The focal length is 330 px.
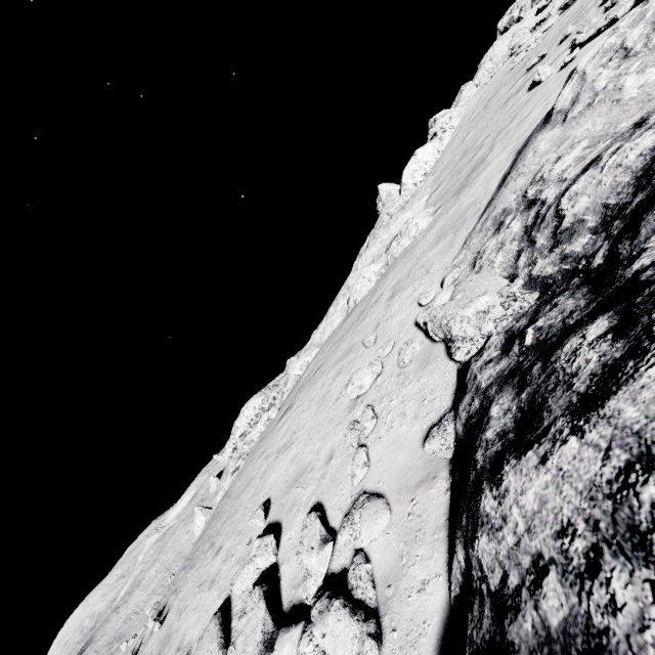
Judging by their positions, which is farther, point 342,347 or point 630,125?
point 342,347

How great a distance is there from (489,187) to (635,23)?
13.6 feet

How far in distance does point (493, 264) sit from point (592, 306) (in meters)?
3.15

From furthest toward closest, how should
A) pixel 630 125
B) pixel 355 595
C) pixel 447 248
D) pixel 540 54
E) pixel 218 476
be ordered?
1. pixel 218 476
2. pixel 540 54
3. pixel 447 248
4. pixel 630 125
5. pixel 355 595

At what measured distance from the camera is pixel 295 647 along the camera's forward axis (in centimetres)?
441

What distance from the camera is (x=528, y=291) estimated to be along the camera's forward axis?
16.7 ft

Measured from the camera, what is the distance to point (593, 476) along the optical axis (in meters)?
2.14

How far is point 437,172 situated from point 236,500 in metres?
19.7

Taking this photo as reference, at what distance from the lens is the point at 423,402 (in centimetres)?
599

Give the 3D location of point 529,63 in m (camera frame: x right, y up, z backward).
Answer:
(10.75, 14.02, -17.42)

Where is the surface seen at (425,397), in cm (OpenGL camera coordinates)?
(180, -129, -604)

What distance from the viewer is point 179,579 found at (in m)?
11.3

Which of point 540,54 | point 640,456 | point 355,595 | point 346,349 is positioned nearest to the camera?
point 640,456

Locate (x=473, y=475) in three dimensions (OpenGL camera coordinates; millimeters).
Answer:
(1572, -1594, -3529)

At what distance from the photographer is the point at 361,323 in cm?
1145

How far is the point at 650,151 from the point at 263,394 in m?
19.0

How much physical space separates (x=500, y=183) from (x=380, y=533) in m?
9.07

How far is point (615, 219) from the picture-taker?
3.92 m

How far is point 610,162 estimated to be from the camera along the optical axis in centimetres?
438

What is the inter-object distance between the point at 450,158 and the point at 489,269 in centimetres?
1507

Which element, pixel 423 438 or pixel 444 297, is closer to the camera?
pixel 423 438

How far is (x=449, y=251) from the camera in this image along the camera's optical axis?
927cm

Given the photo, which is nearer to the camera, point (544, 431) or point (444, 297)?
point (544, 431)
